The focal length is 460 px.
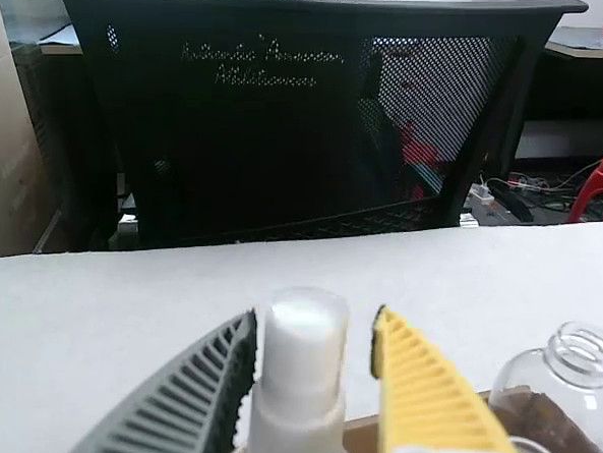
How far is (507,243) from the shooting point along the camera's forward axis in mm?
383

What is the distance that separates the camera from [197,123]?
488 mm

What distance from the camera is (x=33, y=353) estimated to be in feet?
0.895

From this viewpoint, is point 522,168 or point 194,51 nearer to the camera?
point 194,51

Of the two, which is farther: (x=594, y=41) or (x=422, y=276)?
(x=594, y=41)

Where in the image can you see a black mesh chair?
[313,119]

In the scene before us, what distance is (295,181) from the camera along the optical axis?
556 millimetres

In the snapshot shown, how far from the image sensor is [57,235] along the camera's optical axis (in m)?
1.339

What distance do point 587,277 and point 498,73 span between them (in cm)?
26.1

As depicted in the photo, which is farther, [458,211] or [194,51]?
[458,211]

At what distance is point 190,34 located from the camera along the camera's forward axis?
41.2cm

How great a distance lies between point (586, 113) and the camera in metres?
2.152

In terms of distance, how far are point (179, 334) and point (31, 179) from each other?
3.650 ft

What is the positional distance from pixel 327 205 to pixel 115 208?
1.352 meters

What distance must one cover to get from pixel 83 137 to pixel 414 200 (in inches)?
52.73

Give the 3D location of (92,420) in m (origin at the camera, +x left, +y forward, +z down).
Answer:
(0.108, 0.234, 0.100)

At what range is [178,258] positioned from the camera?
1.174 ft

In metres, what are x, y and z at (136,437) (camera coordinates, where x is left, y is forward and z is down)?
(0.029, 0.080, 0.037)
